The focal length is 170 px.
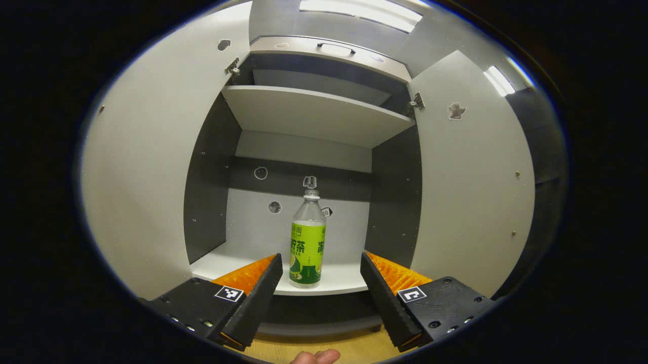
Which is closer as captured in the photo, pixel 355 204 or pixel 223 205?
pixel 223 205

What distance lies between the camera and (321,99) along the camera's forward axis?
310 mm

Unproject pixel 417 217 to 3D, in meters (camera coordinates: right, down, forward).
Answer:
(0.205, 0.082, 0.306)

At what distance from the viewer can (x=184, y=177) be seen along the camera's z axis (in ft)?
0.60

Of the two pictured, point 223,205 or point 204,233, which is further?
point 223,205

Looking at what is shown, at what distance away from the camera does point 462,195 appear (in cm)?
19.6

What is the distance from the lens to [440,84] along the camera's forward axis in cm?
21.7

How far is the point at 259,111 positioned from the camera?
361 mm

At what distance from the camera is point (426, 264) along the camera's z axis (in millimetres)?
238

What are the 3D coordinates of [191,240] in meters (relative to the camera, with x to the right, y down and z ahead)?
(-0.250, 0.119, 0.211)

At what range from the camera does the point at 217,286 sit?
6.5cm

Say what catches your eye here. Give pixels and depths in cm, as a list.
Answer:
- bottle (307, 237): 24.4 cm

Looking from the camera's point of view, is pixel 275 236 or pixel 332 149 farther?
pixel 332 149

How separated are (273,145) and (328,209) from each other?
0.29 m

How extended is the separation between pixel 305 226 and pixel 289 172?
27.7 cm

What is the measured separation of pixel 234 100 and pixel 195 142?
0.18m

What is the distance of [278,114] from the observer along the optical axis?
376 mm

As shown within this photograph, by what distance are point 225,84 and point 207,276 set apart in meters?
0.44
